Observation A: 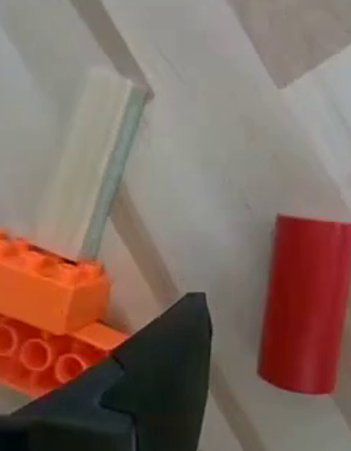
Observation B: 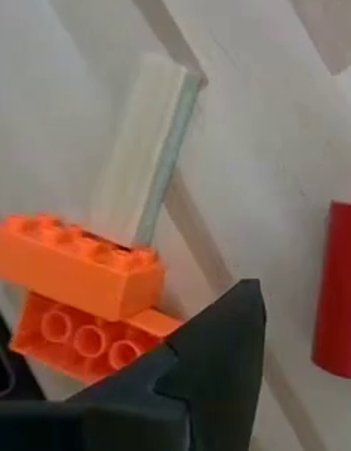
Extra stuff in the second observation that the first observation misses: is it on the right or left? Left.
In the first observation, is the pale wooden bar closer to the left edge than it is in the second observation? Yes.
